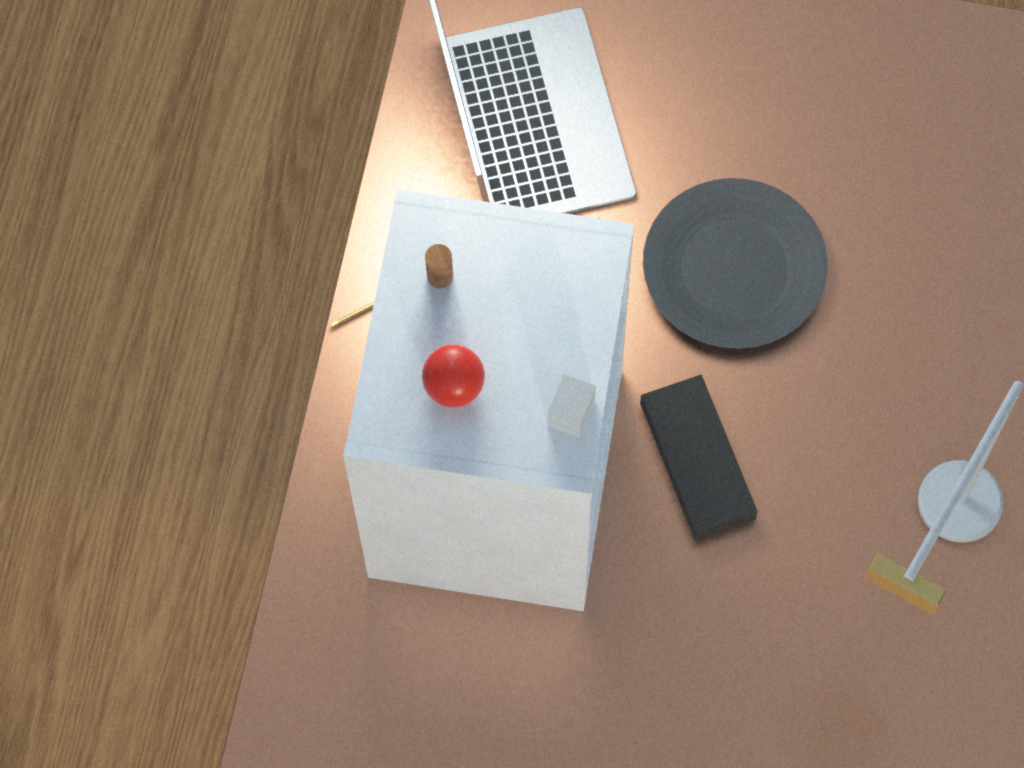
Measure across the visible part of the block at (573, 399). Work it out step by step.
Physical span ≈ 6.1 cm
Endpoints: (561, 430), (581, 380)
Apparent span = √((581 - 561)² + (430 - 380)²) = 54 px
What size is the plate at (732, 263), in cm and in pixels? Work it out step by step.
Physical span ≈ 24.7 cm
Endpoints: (643, 263), (827, 263)
Apparent span = 827 - 643 = 184 px
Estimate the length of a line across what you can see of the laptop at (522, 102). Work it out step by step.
Physical span ≈ 20.6 cm
Endpoints: (461, 119), (604, 80)
Apparent span = √((604 - 461)² + (119 - 80)²) = 148 px
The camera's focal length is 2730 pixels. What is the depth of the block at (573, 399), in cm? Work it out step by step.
Distance from the camera = focal length · physical span / apparent span = 2730 · 6.1 / 54 = 308.4 cm
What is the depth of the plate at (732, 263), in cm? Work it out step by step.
Distance from the camera = focal length · physical span / apparent span = 2730 · 24.7 / 184 = 366.5 cm
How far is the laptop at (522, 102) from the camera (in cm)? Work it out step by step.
Distance from the camera = focal length · physical span / apparent span = 2730 · 20.6 / 148 = 380.0 cm
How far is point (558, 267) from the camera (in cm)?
317.5
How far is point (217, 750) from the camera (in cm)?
425.8
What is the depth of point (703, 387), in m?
3.601
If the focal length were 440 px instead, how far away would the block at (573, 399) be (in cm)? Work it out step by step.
Distance from the camera = focal length · physical span / apparent span = 440 · 6.1 / 54 = 49.7 cm
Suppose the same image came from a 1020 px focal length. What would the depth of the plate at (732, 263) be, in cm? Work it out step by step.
Distance from the camera = focal length · physical span / apparent span = 1020 · 24.7 / 184 = 136.9 cm
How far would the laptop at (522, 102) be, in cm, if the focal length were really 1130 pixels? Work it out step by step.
Distance from the camera = focal length · physical span / apparent span = 1130 · 20.6 / 148 = 157.3 cm
